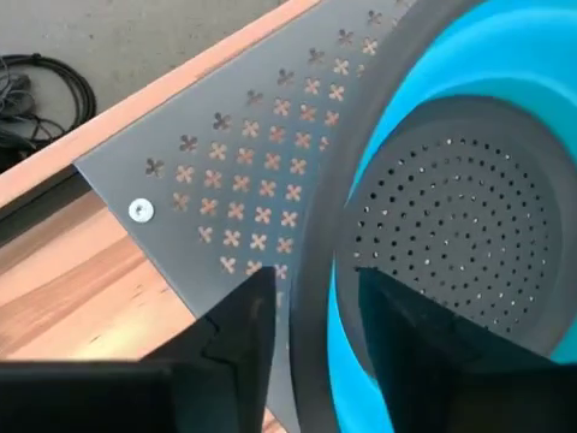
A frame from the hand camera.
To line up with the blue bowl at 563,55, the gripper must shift right.
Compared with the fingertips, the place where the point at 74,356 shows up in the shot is lower.
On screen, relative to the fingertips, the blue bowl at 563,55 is higher.
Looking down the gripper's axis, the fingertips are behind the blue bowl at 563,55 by 0.066 metres.
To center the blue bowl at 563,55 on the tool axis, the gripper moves 0.098 metres right and 0.064 metres up.
